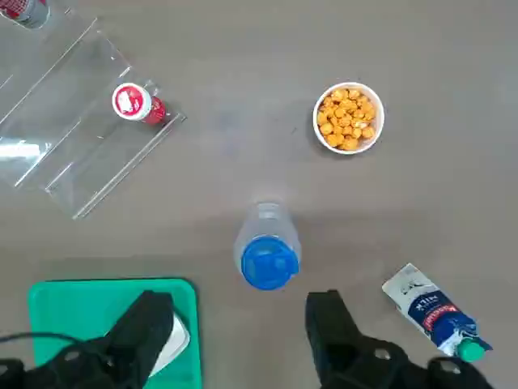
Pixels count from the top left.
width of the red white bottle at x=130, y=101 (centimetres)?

5.1 cm

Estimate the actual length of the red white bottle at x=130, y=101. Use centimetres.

9.4 cm

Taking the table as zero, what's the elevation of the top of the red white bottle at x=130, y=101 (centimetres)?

11.5 cm

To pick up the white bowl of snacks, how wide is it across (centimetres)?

11.8 cm

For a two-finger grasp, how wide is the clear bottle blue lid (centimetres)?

6.2 cm

